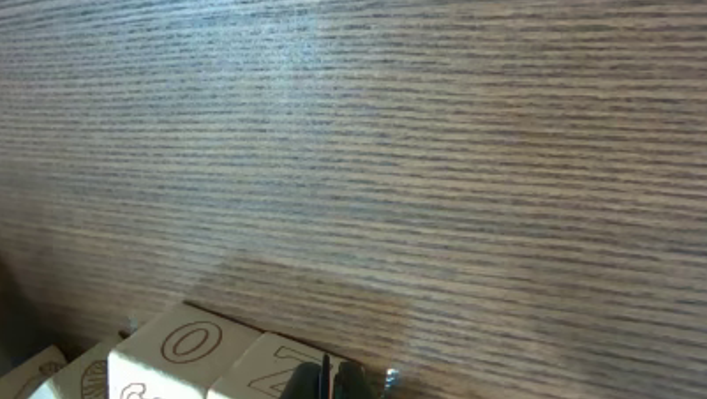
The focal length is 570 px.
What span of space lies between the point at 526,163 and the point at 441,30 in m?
0.03

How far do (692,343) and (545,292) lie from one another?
30mm

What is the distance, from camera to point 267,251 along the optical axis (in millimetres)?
154

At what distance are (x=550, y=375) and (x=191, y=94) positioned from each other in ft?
0.37

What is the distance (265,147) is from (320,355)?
0.189 ft

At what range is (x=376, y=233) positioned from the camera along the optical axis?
0.14 metres

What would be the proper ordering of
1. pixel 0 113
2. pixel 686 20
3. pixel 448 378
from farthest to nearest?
pixel 0 113 → pixel 448 378 → pixel 686 20

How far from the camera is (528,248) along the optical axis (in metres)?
0.13

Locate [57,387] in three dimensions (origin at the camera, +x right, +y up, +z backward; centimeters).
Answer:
(-8.5, -5.4, -16.2)

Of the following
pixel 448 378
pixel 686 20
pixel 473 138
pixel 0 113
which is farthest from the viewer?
pixel 0 113

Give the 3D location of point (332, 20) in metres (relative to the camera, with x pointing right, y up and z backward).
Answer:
(-0.005, 0.041, -0.128)

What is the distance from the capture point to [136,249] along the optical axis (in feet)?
0.57

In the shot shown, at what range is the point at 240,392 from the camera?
135 millimetres

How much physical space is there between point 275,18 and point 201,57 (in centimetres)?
2.4

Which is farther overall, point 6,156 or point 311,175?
point 6,156

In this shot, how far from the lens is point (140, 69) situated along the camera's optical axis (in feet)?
0.50

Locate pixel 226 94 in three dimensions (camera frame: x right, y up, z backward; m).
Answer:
(-0.032, 0.027, -0.144)

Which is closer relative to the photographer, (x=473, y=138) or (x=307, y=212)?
(x=473, y=138)

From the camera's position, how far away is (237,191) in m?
0.15

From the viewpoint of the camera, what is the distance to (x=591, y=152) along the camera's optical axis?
117mm

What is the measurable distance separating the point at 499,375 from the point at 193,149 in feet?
0.32

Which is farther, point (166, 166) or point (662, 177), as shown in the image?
point (166, 166)

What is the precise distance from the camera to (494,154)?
0.407ft
